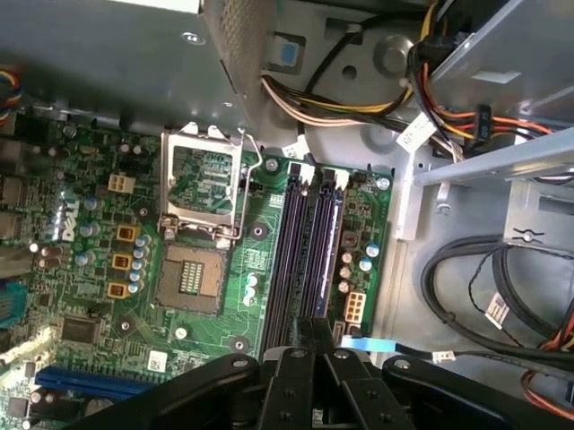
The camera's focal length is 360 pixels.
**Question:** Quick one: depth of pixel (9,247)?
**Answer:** 21.9 centimeters.

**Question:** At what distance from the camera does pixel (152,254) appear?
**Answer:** 22.6 centimeters.

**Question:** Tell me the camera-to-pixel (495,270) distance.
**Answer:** 21.6 centimeters.

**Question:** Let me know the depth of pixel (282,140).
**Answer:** 23.6 centimeters.

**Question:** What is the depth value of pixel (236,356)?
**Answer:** 11.0 centimeters.

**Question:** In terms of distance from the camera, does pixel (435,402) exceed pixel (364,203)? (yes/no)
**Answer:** No.

